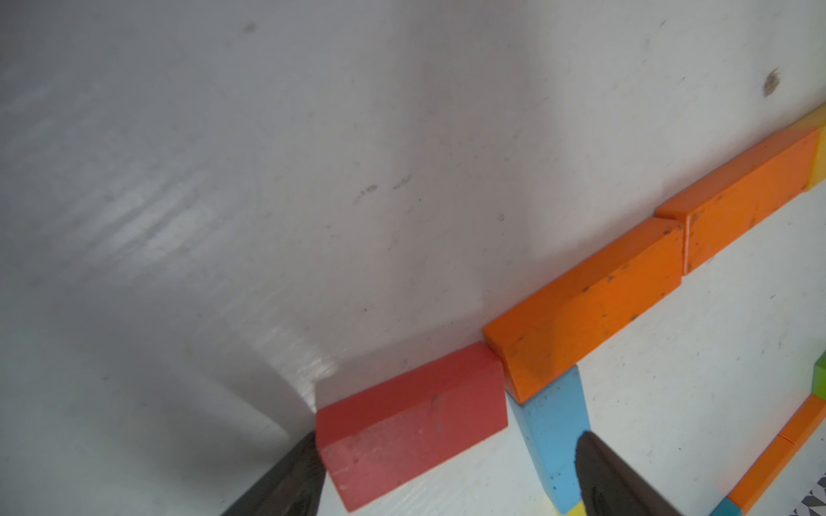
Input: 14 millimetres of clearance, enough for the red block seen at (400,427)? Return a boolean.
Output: False
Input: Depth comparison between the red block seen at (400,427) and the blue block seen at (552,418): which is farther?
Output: The blue block
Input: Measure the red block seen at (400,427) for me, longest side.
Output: About 61 millimetres
